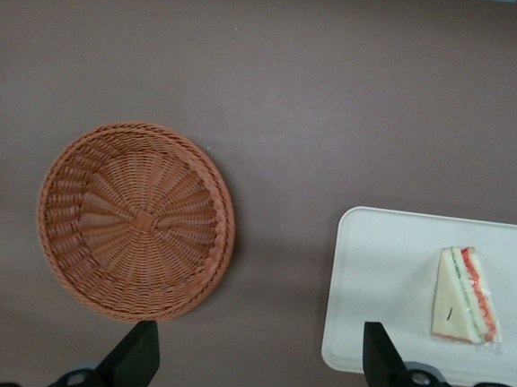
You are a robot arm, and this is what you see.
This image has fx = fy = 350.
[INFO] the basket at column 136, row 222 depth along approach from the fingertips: 379 mm
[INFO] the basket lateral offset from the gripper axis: Left by 223 mm
